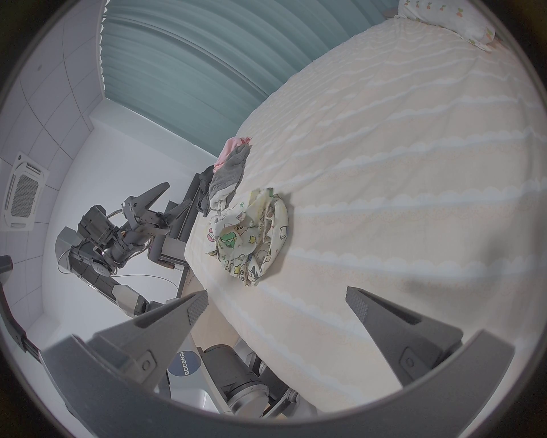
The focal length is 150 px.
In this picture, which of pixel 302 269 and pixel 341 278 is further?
pixel 302 269

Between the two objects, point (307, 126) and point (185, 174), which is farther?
point (185, 174)

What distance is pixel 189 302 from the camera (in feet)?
0.226

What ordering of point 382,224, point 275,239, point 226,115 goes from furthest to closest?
1. point 226,115
2. point 275,239
3. point 382,224

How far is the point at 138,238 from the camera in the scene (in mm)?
213

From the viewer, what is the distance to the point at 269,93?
124.4 cm

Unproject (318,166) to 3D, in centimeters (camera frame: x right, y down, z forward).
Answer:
(8.8, -10.4, 27.3)

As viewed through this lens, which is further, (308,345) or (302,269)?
(302,269)

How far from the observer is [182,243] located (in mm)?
2303

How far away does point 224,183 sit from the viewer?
1.923 feet

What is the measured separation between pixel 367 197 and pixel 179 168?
2.876 meters

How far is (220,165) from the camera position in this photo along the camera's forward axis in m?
0.821

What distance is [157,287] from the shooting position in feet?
6.855

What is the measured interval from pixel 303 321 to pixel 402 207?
0.194m

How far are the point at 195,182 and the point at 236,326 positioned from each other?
102.48 inches

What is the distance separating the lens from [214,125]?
1.822 metres

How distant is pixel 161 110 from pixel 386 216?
9.274ft

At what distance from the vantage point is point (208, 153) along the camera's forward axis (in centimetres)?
249.2

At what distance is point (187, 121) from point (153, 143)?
2.484 feet

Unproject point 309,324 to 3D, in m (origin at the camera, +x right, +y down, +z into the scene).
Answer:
(0.048, 0.142, 0.171)

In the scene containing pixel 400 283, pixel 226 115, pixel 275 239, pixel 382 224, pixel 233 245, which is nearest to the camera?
pixel 400 283

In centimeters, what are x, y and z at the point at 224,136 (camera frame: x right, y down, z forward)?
(-74.4, -126.8, 201.5)

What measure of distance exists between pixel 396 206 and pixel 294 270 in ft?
0.564
